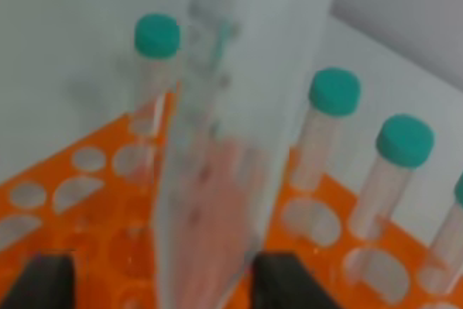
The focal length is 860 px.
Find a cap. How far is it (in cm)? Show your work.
Pixel: (405, 138)
Opposite edges: (381, 129), (430, 153)
Size in the image = sqrt((430 - 381)**2 + (153 - 129)**2) = 55 px
True size ~ 2.3 cm
Distance from the camera = focal length * true size / size in the image = 860 * 2.3 / 55 = 36.0 cm
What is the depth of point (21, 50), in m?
0.542
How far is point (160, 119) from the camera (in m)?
0.422
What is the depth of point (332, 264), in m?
0.394
